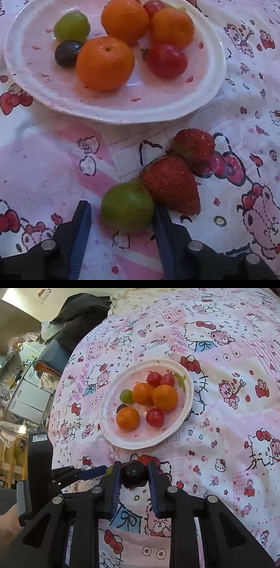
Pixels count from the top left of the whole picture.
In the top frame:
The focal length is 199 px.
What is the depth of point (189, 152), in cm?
12.9
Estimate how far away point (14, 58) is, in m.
0.123
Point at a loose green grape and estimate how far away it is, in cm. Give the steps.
Position in the image: (127, 205)
Endpoints: (101, 214), (153, 201)
Size in the image = sqrt((153 - 101)**2 + (214 - 201)**2) = 54 px
Physical size ~ 3.2 cm
Distance from the camera = focal length * physical size / size in the image = 199 * 3.2 / 54 = 11.8 cm
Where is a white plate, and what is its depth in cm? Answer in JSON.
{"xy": [203, 92], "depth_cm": 13.6}
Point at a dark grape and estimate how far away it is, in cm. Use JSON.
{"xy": [67, 53], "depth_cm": 13.9}
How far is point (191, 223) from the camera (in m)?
0.121
